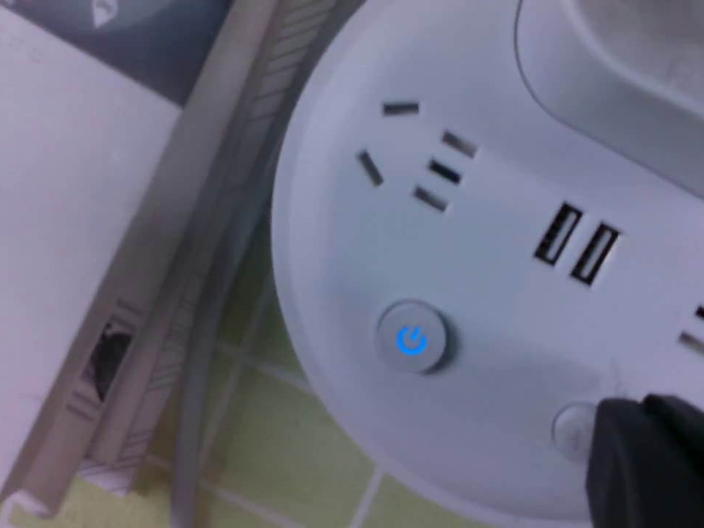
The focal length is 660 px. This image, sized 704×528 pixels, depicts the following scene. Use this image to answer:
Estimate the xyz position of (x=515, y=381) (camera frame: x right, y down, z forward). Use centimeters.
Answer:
(3.7, 2.7, 14.9)

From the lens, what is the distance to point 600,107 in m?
0.110

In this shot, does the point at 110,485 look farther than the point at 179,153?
Yes

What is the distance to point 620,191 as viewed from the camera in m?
0.140

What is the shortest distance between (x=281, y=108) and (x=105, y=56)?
4.4 centimetres

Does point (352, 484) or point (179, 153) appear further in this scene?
point (352, 484)

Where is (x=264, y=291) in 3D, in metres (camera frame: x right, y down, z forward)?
(-0.024, 0.008, 0.184)

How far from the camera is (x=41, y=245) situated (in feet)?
0.499

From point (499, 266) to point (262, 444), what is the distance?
0.089 metres

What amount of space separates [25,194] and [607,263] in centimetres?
12.9

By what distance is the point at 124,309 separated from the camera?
16.5 centimetres

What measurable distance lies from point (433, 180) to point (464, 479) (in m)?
0.070

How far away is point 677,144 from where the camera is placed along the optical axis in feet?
0.348

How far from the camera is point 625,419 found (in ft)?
0.349

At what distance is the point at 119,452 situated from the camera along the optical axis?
19.0cm

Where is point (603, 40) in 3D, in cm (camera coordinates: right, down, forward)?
(5.3, -4.7, 13.9)

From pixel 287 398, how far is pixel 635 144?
0.373ft

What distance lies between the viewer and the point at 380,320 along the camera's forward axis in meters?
0.151

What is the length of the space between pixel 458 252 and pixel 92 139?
0.084 m

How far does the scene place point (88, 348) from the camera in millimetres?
164
